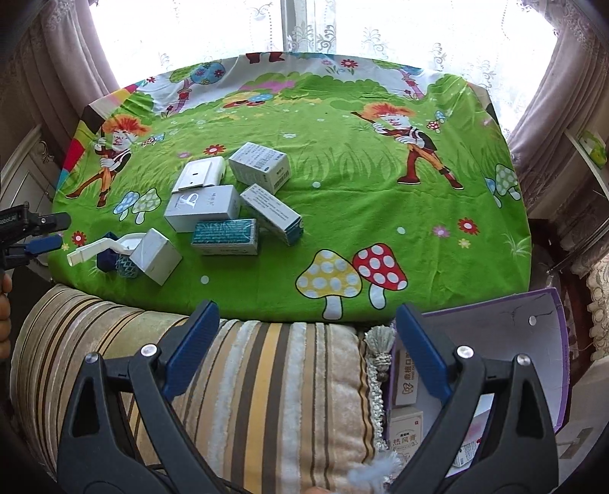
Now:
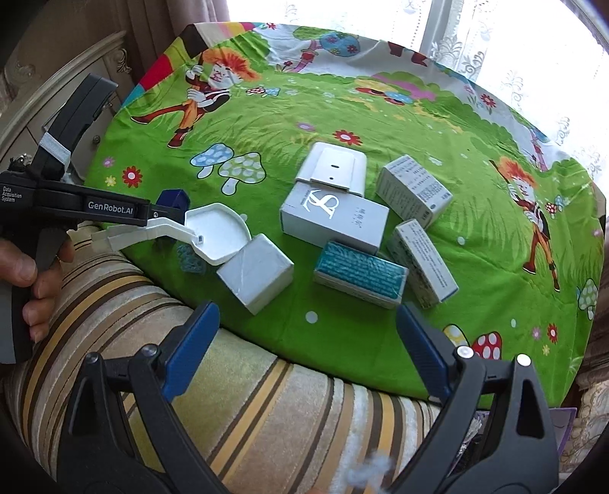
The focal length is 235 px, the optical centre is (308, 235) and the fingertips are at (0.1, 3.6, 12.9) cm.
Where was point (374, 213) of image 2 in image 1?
[222, 192]
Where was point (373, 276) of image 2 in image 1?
[228, 233]
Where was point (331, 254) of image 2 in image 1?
[198, 230]
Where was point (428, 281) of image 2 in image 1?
[271, 220]
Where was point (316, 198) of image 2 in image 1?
[184, 199]
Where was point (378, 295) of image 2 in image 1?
[234, 243]
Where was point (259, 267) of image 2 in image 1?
[150, 247]
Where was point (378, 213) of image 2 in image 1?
[225, 191]
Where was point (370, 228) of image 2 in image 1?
[220, 202]
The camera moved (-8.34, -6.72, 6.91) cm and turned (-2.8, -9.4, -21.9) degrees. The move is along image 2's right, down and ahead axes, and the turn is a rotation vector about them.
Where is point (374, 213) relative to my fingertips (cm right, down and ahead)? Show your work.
Match in image 1: (222, 192)
Lens distortion: too large to triangulate
Depth by eye ≈ 18.7 cm
Right of the camera ≈ 5.4 cm
Down from the camera ≈ -1.8 cm
Offset = (right, down, depth) - fingertips = (5.4, -1.8, 18.7) - (0.1, 3.6, 12.9) = (5.3, -5.4, 5.8) cm
Between the fingers? no
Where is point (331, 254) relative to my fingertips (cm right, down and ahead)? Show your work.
Match in image 1: (198, 230)
Lens distortion: too large to triangulate
Depth by eye ≈ 17.6 cm
Right of the camera = (x - centre x) · depth / focal length = (331 - 308) · 17.6 / 235 = 1.7 cm
Down from the camera = (y - centre y) · depth / focal length = (254 - 235) · 17.6 / 235 = 1.4 cm
Offset = (right, down, depth) - fingertips = (1.7, 1.4, 17.6) - (0.1, 3.6, 12.9) = (1.6, -2.2, 4.7) cm
Between the fingers? no
